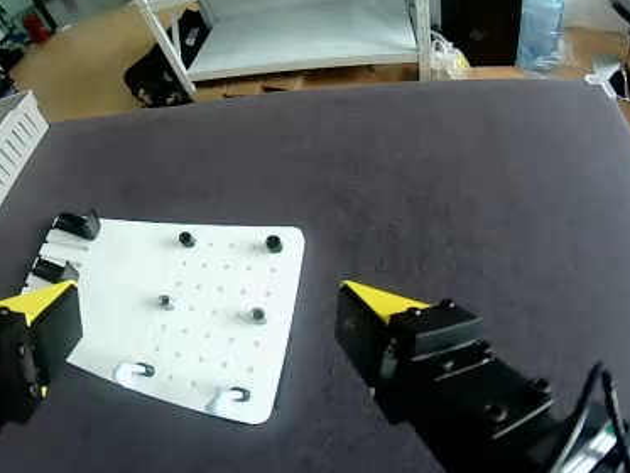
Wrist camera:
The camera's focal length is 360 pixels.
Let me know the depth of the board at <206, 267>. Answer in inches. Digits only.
11.5
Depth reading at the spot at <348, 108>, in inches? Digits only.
14.4
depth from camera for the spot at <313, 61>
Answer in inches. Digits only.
54.4
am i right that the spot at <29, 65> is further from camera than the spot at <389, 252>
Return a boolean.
True
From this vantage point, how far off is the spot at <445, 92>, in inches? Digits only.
13.9
